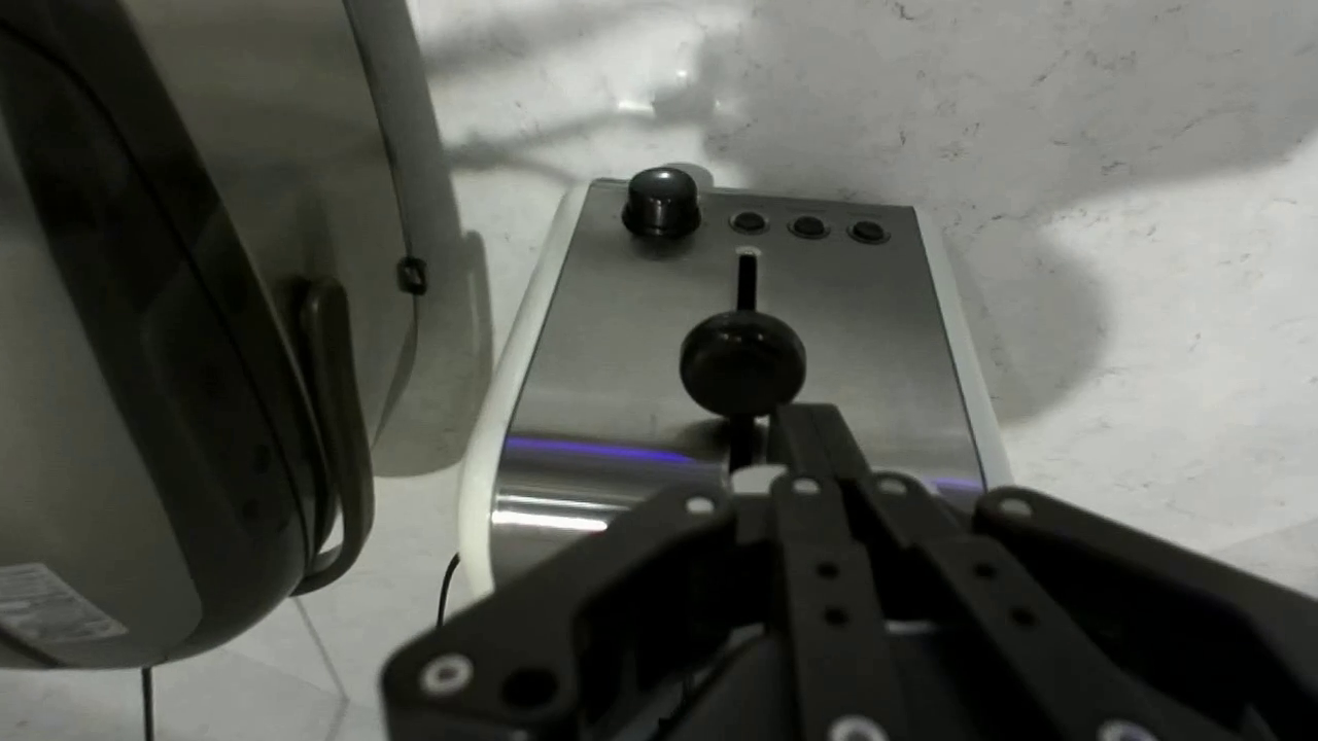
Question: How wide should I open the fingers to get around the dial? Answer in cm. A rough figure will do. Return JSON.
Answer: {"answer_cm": 3}

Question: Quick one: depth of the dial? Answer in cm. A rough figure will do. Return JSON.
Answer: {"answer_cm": 27}

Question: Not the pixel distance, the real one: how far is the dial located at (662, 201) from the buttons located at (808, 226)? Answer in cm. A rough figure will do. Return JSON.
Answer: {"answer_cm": 6}

